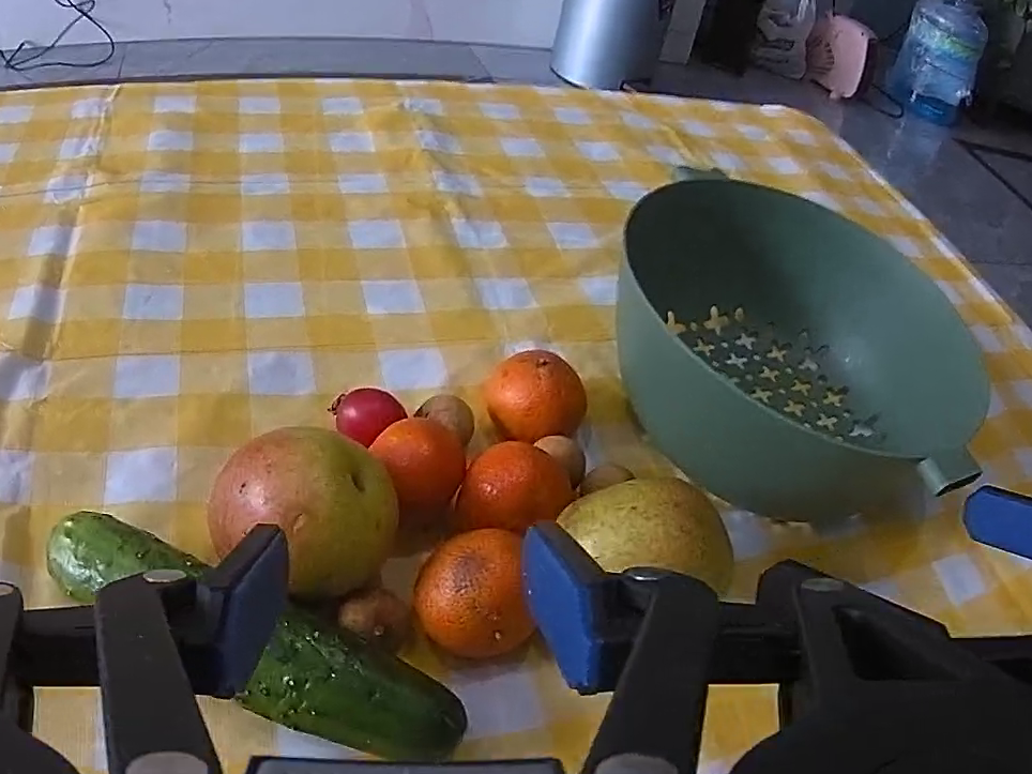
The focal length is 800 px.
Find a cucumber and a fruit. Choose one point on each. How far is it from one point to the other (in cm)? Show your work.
Cucumber: at (320, 682), depth ≈ 22.9 cm
Fruit: at (314, 484), depth ≈ 24.9 cm
Difference in the image plane ≈ 5.9 cm
Depth difference = 24.9 - 22.9 = 2.0 cm
Total distance = sqrt(difference in the image plane^2 + depth difference^2) = sqrt(5.9^2 + 2.0^2) = 6.2 cm
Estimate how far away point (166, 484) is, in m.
0.314
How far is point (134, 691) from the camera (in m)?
0.073
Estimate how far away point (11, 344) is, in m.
0.357
